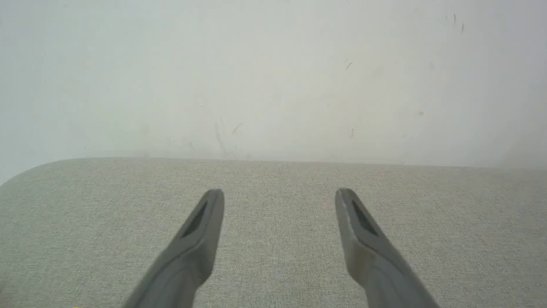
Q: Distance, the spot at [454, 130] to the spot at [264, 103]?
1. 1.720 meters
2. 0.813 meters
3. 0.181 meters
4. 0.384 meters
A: 4. 0.384 meters
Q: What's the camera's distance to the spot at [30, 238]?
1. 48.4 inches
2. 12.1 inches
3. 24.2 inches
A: 2. 12.1 inches
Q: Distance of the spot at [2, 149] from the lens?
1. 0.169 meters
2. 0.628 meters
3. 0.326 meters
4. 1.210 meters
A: 2. 0.628 meters
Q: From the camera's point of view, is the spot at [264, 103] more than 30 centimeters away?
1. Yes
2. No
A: 1. Yes
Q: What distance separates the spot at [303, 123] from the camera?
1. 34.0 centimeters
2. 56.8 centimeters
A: 2. 56.8 centimeters
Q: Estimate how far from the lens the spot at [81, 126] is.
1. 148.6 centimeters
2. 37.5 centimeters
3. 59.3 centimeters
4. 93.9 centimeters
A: 3. 59.3 centimeters
